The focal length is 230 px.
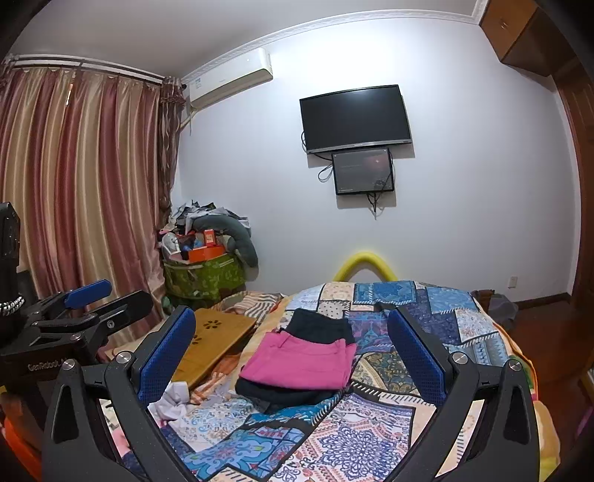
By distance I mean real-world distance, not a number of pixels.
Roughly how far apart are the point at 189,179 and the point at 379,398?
7.615ft

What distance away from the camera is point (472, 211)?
1.215 m

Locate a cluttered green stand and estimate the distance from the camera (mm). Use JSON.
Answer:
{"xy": [204, 274], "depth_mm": 1591}

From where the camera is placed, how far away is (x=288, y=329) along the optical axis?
0.635 metres

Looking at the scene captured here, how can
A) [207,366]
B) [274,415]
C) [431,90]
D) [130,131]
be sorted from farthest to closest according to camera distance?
[130,131] > [431,90] > [207,366] > [274,415]

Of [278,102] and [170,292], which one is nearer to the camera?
[278,102]

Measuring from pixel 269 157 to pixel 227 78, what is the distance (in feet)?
2.819

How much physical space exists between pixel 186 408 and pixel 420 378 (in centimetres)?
60.5

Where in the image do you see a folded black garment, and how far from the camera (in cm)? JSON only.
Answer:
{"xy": [281, 395], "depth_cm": 43.5}

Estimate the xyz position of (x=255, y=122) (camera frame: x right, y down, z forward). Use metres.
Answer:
(-0.286, -1.023, 1.700)

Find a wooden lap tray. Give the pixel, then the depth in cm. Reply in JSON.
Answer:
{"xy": [213, 340], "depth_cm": 78.6}

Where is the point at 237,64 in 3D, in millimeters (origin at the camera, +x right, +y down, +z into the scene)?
(-462, -1570, 1489)

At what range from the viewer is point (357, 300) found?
838mm

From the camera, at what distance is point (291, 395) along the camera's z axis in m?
0.425

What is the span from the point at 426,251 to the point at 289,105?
149.9cm

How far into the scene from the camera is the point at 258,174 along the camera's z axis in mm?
1790

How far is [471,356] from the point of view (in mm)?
414

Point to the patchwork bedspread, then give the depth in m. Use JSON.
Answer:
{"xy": [375, 430], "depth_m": 0.289}

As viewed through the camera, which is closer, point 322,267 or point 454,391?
point 454,391

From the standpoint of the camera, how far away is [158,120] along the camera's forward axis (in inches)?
69.12

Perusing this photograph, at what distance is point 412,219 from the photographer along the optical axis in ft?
4.620
